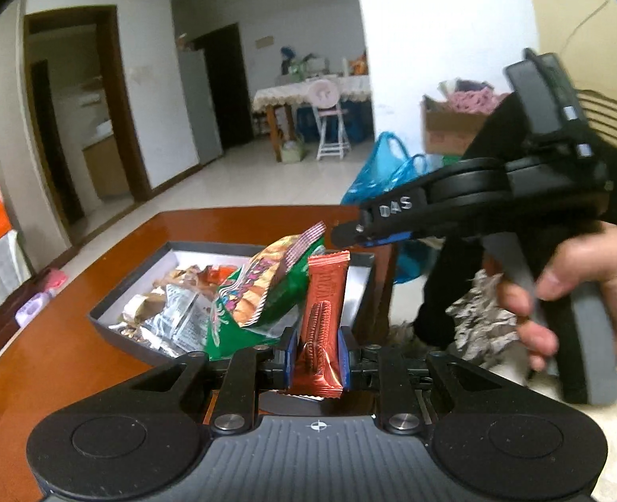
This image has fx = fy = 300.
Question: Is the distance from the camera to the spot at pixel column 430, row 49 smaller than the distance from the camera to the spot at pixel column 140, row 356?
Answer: nope

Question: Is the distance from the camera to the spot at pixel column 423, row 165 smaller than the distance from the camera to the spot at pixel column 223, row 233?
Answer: nope

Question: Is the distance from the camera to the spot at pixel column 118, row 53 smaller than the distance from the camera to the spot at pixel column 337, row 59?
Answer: yep

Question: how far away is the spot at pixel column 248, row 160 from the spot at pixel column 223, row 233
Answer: My estimate is 3.114 metres.

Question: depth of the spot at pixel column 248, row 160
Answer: 3.408 metres or so.

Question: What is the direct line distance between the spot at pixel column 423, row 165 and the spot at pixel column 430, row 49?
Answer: It comes to 0.605 metres.

